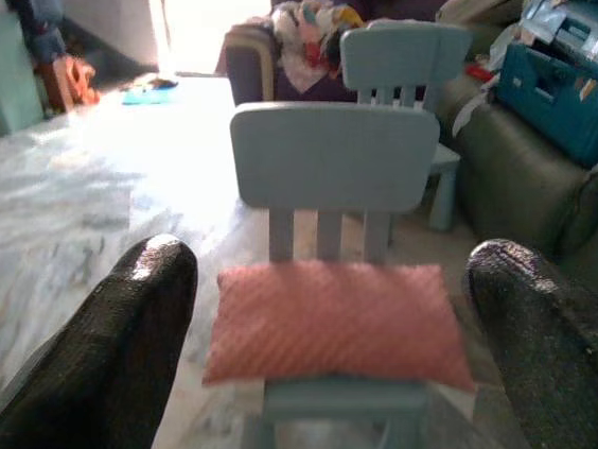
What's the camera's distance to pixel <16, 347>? 1123 mm.
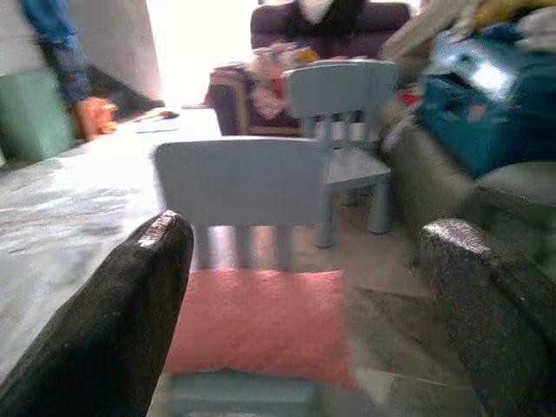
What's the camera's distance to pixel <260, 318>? 670 mm.
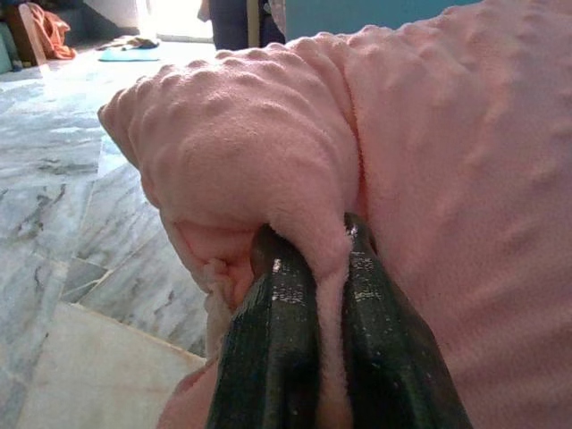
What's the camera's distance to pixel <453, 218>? 101 mm.
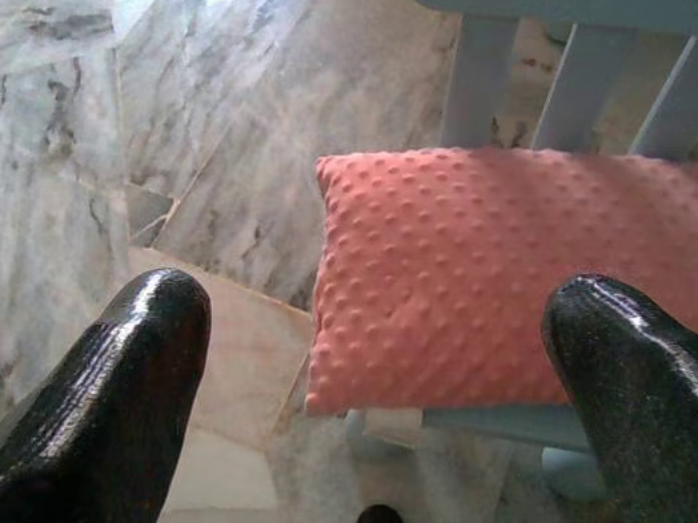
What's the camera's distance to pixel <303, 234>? 887 mm.
